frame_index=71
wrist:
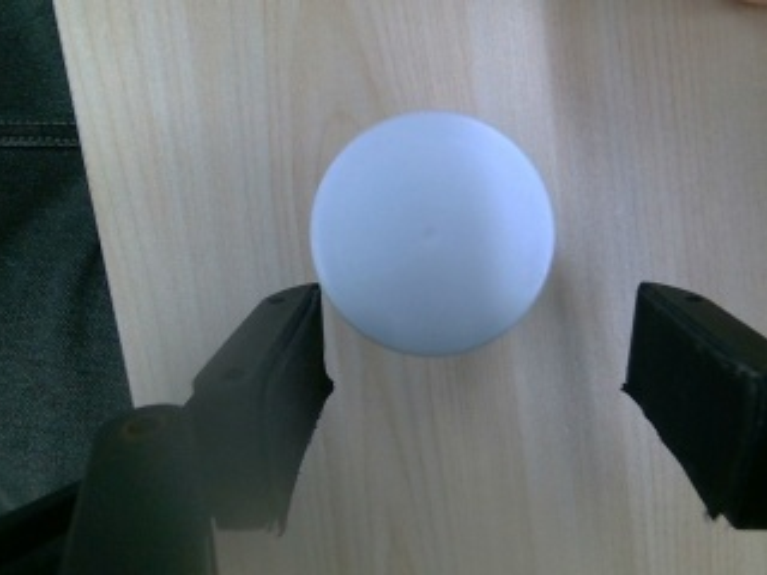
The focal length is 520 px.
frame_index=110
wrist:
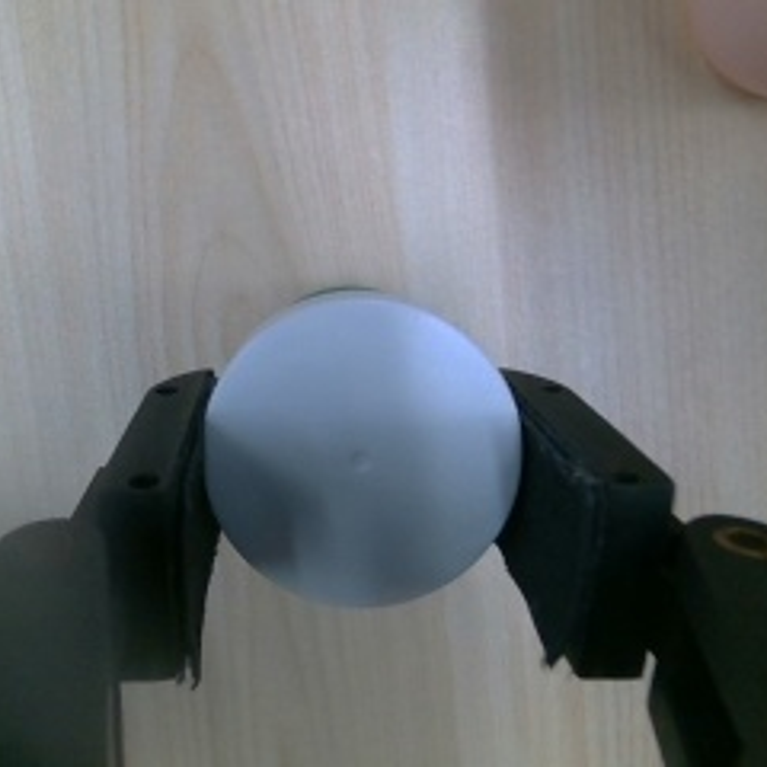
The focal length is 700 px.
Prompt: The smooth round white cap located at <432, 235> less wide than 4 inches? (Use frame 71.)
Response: Yes

